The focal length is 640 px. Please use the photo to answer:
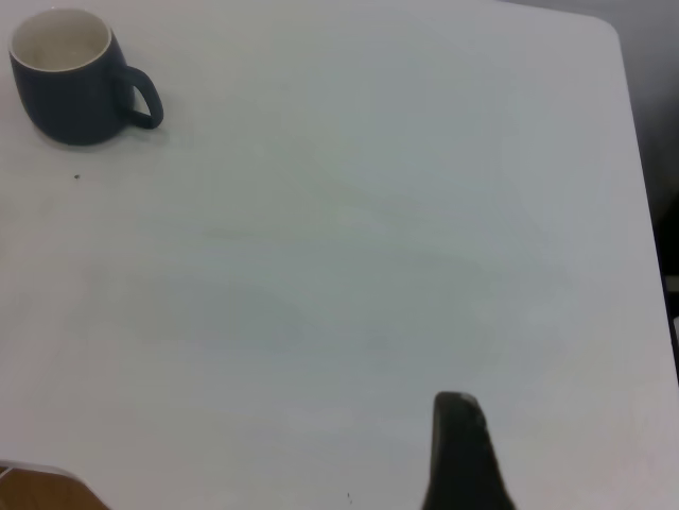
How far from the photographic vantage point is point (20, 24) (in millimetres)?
522

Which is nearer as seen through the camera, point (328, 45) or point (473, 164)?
point (473, 164)

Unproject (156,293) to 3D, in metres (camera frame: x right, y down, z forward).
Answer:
(-0.141, 0.027, 0.517)

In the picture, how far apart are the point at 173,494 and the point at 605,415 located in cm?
32.2

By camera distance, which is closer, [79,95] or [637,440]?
[637,440]

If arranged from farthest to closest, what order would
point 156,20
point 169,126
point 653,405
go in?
point 156,20, point 169,126, point 653,405

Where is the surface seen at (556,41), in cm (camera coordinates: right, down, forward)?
(24.1, -23.6, 70.4)

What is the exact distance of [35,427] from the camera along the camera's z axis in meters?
0.458

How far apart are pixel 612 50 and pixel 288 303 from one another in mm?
465

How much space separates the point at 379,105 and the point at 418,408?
30.5 centimetres

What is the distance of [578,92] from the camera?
0.668 meters

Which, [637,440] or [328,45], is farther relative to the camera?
[328,45]

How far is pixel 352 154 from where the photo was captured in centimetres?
60.4

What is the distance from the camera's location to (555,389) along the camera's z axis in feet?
1.651

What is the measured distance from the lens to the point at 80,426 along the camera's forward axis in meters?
0.461

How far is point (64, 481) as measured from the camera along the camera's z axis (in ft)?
1.457

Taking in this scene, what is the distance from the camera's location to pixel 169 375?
48.4 centimetres

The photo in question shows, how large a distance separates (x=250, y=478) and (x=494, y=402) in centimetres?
19.0

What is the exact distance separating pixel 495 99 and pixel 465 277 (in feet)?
0.702

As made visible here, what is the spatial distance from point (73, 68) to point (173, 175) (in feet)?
0.383

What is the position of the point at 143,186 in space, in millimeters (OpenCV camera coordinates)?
(-166, -65, 568)

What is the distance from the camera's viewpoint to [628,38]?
79.0cm

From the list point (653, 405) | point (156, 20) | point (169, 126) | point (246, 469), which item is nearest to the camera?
point (246, 469)
